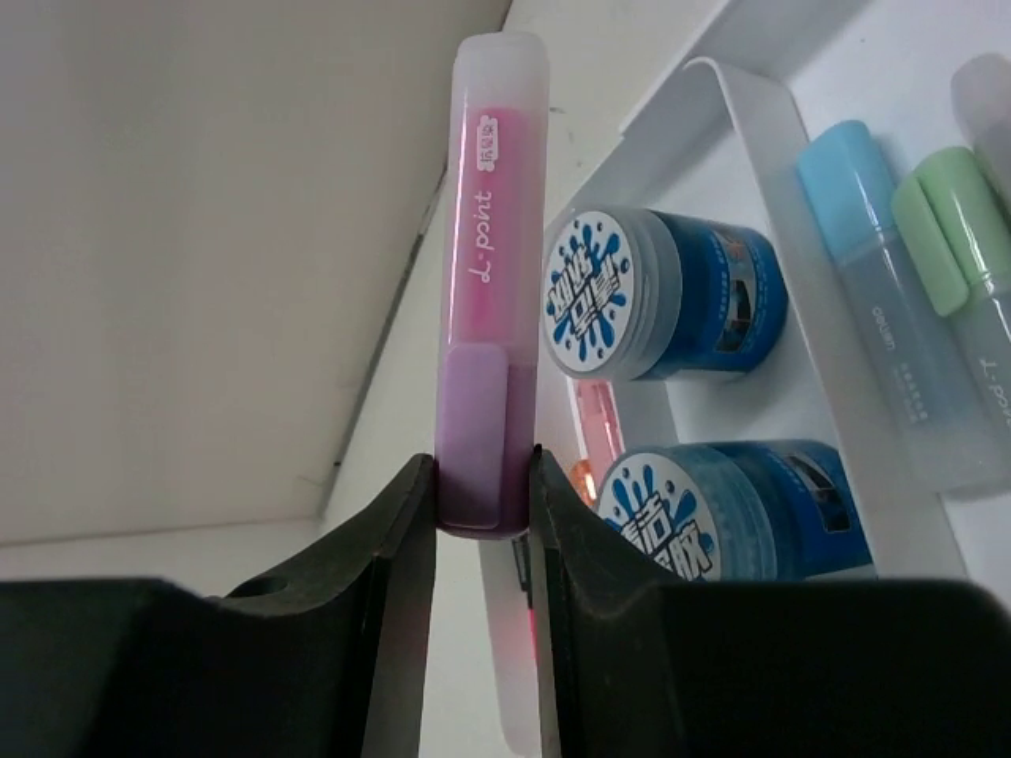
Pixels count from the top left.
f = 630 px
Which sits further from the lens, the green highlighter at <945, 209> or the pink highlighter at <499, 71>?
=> green highlighter
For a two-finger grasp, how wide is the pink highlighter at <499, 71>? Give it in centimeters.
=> 2.2
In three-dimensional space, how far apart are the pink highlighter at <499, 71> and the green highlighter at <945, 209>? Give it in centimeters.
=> 12.8
